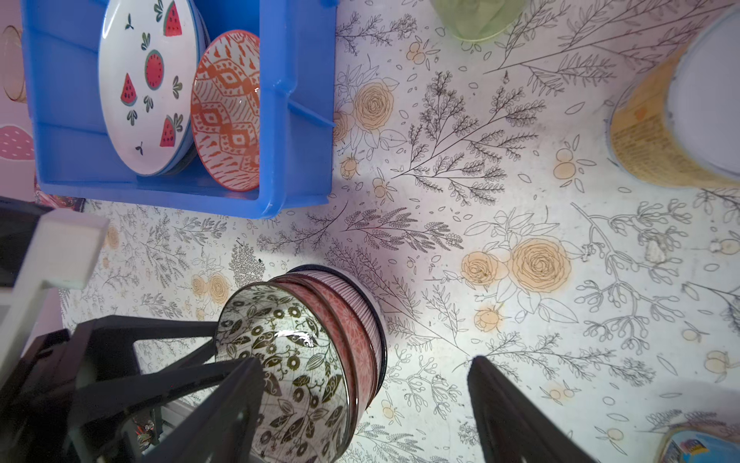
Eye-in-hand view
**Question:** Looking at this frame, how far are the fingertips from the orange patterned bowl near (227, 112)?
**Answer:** 10.2 inches.

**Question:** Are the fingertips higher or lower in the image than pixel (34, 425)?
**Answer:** Higher.

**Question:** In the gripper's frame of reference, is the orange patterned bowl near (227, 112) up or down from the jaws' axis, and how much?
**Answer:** 2.6 inches up.

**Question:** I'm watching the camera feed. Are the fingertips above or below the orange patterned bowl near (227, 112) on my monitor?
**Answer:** Below.

